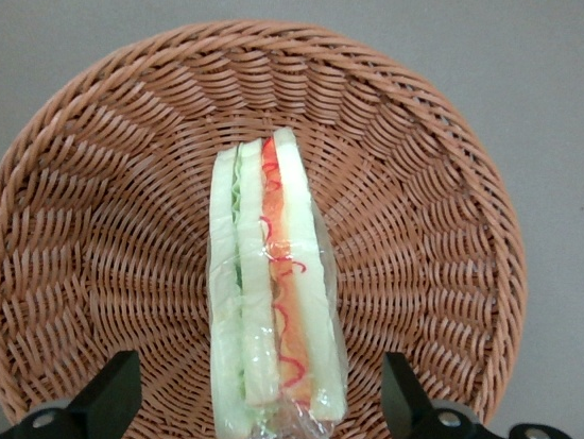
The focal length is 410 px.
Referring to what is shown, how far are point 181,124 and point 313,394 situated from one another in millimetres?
172

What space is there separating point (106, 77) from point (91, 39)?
2.82 inches

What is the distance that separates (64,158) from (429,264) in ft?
0.72

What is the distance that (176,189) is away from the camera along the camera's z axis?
0.25 metres

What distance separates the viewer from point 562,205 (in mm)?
273

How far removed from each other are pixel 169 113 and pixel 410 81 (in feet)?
0.43

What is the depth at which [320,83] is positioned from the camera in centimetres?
21.9

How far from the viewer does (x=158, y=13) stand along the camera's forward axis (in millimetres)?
254

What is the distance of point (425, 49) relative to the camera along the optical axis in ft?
0.85

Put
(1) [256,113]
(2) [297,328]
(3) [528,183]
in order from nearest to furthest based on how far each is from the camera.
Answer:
1. (2) [297,328]
2. (1) [256,113]
3. (3) [528,183]

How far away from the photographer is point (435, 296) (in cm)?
25.7

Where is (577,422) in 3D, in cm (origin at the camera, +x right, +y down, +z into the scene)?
(20.5, 14.6, 29.1)

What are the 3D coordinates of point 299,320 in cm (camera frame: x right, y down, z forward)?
(0.3, 3.9, 16.0)

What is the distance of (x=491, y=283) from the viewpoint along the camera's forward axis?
0.22 m

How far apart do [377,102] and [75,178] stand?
0.17 meters

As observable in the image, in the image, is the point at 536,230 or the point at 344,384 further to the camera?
the point at 536,230

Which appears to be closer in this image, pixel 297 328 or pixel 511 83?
pixel 297 328

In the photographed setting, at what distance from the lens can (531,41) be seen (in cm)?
26.1

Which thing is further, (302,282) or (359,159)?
(359,159)

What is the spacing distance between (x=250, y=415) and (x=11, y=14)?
0.27 m

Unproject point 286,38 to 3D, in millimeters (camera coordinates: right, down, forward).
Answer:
(-3, -88, 202)

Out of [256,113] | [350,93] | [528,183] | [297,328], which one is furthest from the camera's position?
[528,183]

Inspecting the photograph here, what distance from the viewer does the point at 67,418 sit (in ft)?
0.35
